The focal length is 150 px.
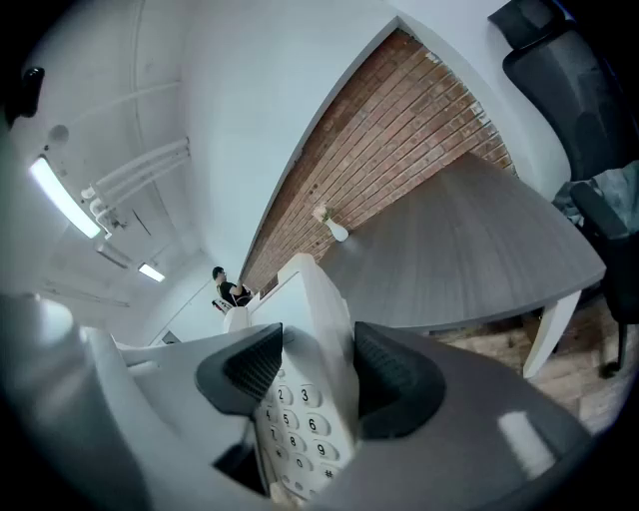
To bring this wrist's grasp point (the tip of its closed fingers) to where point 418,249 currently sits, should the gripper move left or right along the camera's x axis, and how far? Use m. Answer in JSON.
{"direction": "right", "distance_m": 0.335}

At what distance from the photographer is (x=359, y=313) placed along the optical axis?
1.460 ft

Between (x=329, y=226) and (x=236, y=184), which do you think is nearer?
(x=329, y=226)

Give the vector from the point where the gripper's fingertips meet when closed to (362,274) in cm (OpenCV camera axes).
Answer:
(18.9, 3.7, 48.8)

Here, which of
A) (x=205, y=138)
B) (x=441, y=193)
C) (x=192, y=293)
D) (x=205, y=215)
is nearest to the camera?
(x=441, y=193)

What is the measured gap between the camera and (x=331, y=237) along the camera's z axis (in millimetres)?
1352

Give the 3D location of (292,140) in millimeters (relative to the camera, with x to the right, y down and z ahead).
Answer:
(-159, -695, 800)

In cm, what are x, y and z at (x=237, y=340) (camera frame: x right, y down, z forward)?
(-3.9, 4.3, 6.3)

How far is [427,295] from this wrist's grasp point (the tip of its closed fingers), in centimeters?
33.9

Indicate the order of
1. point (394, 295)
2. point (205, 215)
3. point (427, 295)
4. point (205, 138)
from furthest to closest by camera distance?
point (205, 215) → point (205, 138) → point (394, 295) → point (427, 295)

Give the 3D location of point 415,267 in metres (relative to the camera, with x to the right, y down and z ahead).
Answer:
(0.287, 0.045, 0.398)

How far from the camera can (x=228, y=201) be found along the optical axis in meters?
1.594

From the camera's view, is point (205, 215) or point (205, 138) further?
point (205, 215)

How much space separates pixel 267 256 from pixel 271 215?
35.56 inches

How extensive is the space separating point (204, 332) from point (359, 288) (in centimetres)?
486.0

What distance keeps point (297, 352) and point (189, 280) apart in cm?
506.1

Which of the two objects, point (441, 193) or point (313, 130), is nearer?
point (441, 193)

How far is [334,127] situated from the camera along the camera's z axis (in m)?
0.752

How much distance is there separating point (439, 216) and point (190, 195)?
3246 mm

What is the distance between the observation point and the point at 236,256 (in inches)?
105.99

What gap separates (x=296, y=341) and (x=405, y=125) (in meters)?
0.988

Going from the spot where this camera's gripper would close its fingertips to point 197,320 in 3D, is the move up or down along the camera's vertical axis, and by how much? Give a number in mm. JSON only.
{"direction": "down", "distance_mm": 1857}

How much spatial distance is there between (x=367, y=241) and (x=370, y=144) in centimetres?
56.5

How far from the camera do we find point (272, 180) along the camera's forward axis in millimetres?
1090

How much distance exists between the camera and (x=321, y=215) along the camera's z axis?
3.510ft

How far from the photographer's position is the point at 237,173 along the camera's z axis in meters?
1.218

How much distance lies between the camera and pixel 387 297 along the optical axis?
1.332ft
